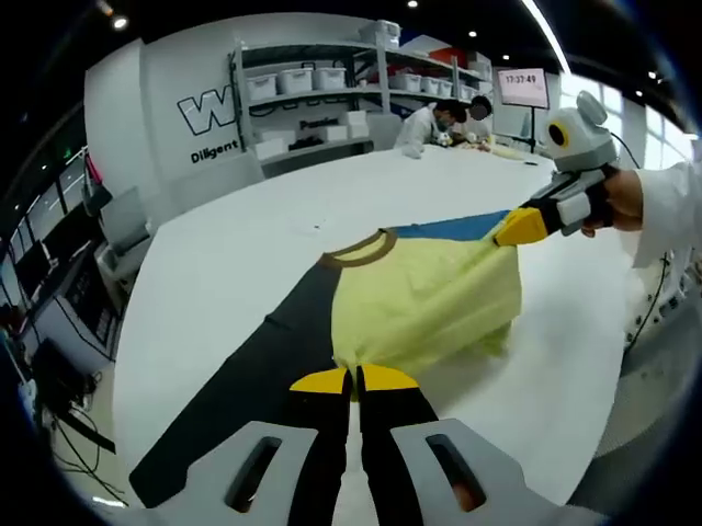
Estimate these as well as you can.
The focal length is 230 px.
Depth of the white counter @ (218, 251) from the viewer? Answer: 44.6 cm.
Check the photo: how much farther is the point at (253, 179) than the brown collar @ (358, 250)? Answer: 56.9 cm.
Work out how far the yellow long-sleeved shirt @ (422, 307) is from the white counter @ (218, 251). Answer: 45.9 cm.
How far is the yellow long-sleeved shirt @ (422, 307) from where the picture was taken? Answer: 14.7 cm.
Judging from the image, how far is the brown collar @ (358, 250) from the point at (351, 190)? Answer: 32.6 cm.
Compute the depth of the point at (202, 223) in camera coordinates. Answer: 61.0 cm.
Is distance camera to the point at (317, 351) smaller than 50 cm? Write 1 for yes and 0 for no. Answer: 1
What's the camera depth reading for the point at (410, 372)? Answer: 13.0 cm.
